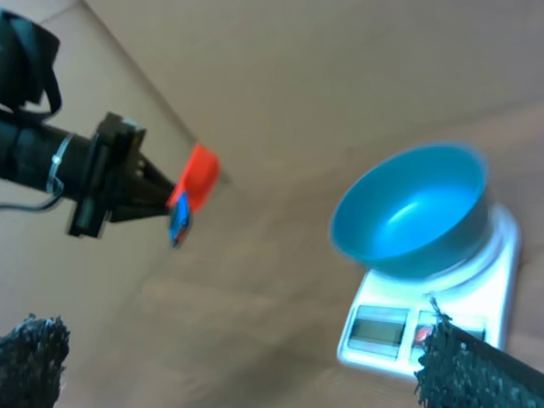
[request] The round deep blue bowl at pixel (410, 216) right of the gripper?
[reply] Yes
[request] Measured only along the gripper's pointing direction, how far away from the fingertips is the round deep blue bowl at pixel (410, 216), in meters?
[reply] 0.334 m
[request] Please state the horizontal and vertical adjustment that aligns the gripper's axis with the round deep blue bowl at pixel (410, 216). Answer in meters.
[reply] 0.194 m to the right, 0.128 m down
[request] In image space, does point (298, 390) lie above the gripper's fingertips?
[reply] No
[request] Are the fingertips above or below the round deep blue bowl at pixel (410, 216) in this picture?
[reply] Below
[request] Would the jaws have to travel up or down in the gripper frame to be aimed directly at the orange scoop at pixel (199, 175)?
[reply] Down
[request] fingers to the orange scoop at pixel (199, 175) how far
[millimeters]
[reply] 233 mm
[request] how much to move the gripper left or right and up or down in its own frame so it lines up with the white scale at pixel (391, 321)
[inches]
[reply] 5.8 in to the right, 7.8 in down
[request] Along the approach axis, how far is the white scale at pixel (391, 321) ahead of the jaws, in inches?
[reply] 9.0 in
